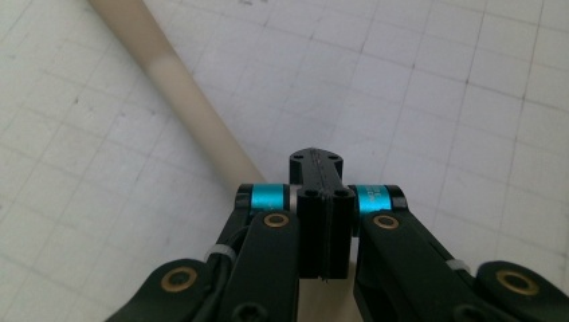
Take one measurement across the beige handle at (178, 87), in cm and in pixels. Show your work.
Physical size ~ 1.5 cm
Edge pixels: (165, 98), (192, 78)
Size in pixels = sqrt((192 - 165)**2 + (98 - 78)**2) = 34 px
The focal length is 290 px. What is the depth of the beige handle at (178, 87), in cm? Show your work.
Depth = focal length * physical size / size in pixels = 290 * 1.5 / 34 = 12.8 cm
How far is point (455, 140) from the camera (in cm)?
12.1
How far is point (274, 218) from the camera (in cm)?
7.0
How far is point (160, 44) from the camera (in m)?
0.139
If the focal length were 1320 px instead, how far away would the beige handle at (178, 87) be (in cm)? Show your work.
Depth = focal length * physical size / size in pixels = 1320 * 1.5 / 34 = 58.2 cm
